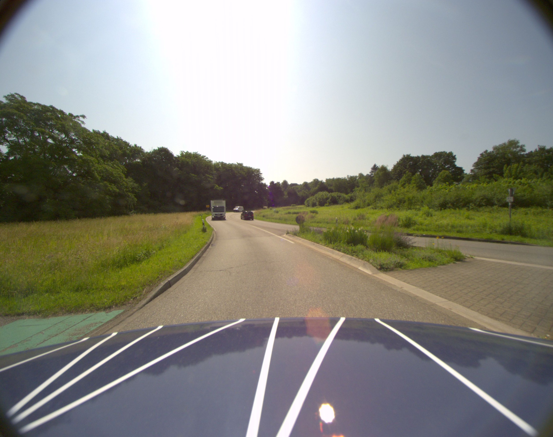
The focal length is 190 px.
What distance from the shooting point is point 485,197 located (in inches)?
746

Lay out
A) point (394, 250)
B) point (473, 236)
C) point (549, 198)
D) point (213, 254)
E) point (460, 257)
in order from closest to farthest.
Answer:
point (460, 257)
point (394, 250)
point (213, 254)
point (473, 236)
point (549, 198)

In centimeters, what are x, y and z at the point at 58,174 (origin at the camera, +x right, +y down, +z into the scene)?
(-3237, -676, 2876)

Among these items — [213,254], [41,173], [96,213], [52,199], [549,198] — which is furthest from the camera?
[96,213]

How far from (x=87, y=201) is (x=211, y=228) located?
27.5 metres

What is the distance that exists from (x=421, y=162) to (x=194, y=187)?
87.7m

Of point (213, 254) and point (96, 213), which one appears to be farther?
point (96, 213)

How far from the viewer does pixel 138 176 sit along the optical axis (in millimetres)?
58421

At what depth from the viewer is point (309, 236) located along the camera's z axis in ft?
33.5

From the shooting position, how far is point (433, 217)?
16.9 m

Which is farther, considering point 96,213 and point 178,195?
point 178,195

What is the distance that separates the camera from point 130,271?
18.1 ft

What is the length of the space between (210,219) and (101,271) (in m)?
31.7

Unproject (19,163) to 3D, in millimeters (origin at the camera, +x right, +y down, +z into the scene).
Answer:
(-34724, -7613, 26144)

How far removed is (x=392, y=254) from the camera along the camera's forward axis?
656cm

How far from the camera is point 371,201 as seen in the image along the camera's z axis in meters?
33.1

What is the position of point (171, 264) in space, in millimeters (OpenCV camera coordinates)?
(-3319, 1378, 6085)

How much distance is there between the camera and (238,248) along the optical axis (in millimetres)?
9496

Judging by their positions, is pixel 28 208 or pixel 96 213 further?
pixel 96 213

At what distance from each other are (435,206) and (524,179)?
17162 mm

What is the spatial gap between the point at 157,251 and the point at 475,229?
16.8m

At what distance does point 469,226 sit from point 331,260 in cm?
1149

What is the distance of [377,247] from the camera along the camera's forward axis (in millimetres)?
6736
